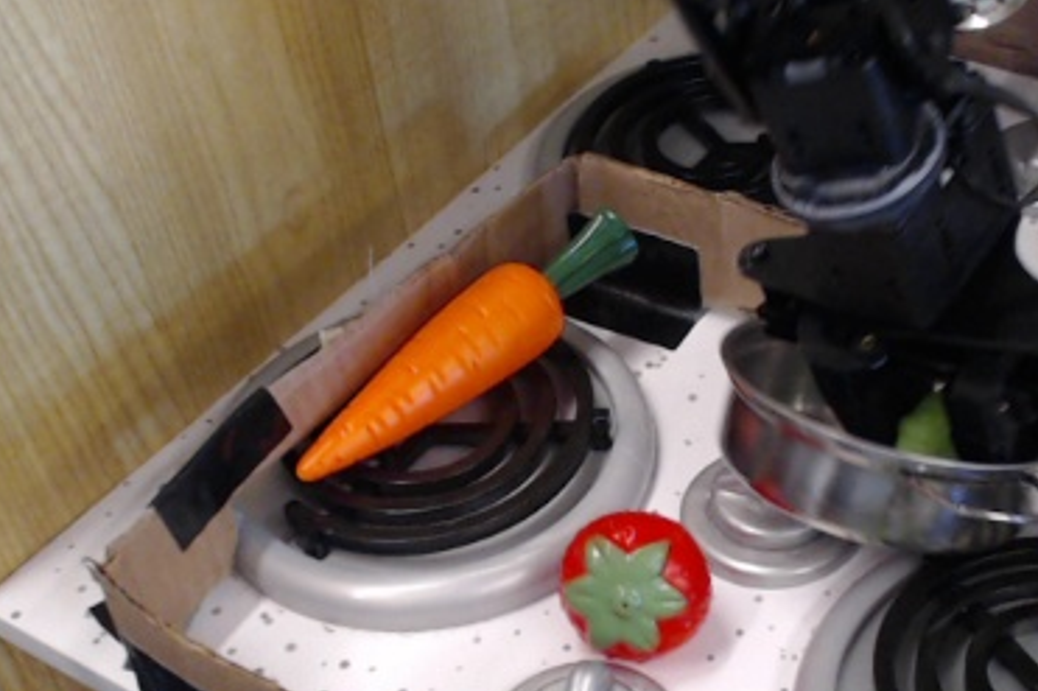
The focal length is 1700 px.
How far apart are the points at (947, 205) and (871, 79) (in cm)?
5.0
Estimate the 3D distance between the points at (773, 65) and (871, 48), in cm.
2.1
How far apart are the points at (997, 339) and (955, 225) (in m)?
0.029
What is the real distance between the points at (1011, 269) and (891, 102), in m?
0.066
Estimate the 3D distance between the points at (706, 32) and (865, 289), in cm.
8.0
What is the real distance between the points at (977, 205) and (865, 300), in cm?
3.5
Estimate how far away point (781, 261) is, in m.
0.440
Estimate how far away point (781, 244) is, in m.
0.444
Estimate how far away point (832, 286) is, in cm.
41.5
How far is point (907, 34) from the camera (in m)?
0.347
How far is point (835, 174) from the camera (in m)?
0.377
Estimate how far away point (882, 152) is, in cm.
36.9
